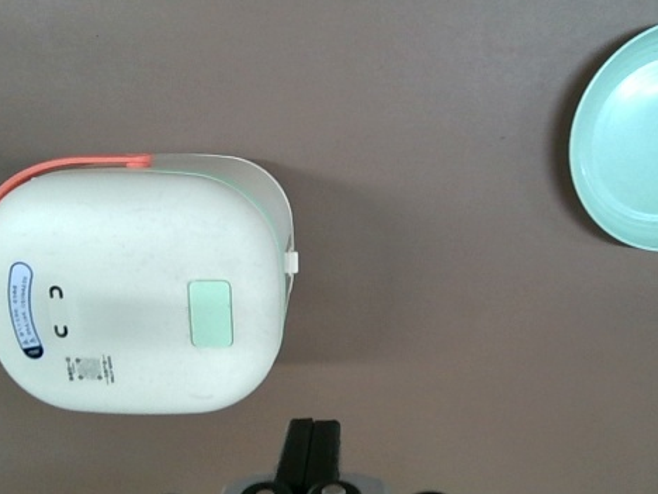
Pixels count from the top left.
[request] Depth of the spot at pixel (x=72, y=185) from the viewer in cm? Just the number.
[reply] 32.6
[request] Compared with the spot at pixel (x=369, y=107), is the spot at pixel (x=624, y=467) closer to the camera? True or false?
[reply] False.
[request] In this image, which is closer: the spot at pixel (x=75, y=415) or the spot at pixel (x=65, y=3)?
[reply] spot at pixel (x=65, y=3)
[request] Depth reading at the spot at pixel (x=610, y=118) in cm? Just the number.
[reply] 45.6
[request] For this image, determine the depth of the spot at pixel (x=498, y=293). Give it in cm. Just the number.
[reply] 51.2
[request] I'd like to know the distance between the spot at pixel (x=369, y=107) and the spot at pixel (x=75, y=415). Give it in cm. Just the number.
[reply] 42.7
